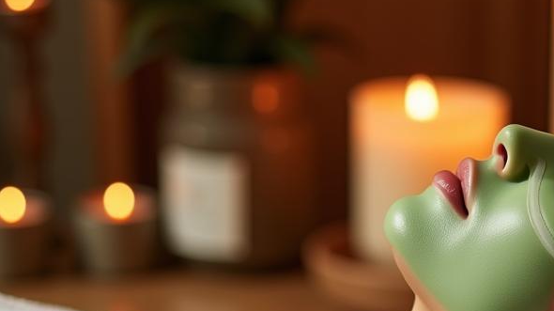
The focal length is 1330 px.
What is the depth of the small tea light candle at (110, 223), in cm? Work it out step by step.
Edge pixels: (116, 182), (116, 276)
Physical size ≈ 11.1 cm
Apparent size = 276 - 182 = 94 px
Distance = focal length * physical size / apparent size = 1330 * 11.1 / 94 = 157.1 cm
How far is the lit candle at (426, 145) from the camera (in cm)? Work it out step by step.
Edge pixels: (390, 79), (390, 264)
Physical size ≈ 19.8 cm
Apparent size = 264 - 79 = 185 px
Distance = focal length * physical size / apparent size = 1330 * 19.8 / 185 = 142.3 cm
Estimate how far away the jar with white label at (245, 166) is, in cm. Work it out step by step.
Edge pixels: (236, 69), (236, 266)
Physical size ≈ 22.7 cm
Apparent size = 266 - 69 = 197 px
Distance = focal length * physical size / apparent size = 1330 * 22.7 / 197 = 153.3 cm
